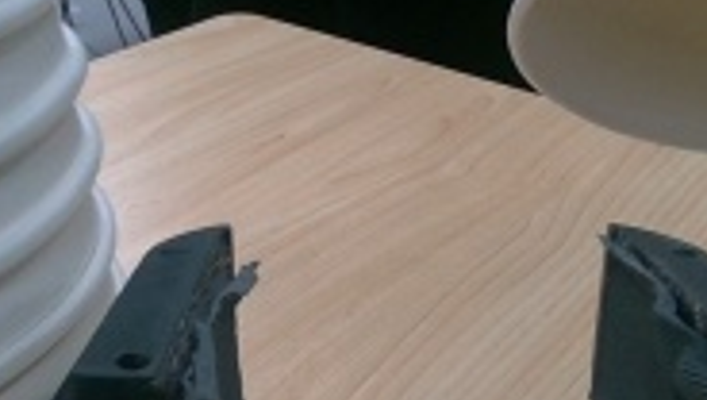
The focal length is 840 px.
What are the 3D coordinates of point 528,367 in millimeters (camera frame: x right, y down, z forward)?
(64, 62, 305)

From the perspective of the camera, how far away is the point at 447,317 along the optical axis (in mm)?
331

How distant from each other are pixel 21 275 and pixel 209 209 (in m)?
0.297

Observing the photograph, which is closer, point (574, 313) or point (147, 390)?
point (147, 390)

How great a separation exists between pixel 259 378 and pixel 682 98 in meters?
0.184

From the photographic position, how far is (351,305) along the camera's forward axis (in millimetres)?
336

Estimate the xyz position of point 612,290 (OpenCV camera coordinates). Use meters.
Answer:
(0.033, 0.011, 0.105)

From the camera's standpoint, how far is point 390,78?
537 millimetres

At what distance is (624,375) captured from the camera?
9.9 centimetres

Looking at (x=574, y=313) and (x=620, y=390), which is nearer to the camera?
(x=620, y=390)

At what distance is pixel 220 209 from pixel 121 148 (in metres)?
0.091

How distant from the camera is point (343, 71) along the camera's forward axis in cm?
54.9

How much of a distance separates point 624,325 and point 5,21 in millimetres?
81

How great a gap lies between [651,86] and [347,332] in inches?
6.98

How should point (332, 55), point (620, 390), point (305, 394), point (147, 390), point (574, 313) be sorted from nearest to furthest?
point (147, 390) < point (620, 390) < point (305, 394) < point (574, 313) < point (332, 55)

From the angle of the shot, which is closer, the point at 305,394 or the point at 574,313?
the point at 305,394

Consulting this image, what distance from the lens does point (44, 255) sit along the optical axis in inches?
4.28

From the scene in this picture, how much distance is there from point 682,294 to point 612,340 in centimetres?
1.9

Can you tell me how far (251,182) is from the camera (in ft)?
1.386

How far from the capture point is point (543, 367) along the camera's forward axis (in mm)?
305

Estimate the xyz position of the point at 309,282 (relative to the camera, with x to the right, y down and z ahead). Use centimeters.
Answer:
(-1.9, 3.5, 35.0)

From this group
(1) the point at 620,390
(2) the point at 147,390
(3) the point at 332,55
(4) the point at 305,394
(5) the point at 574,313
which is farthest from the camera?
(3) the point at 332,55

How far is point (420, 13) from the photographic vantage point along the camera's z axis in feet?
4.291
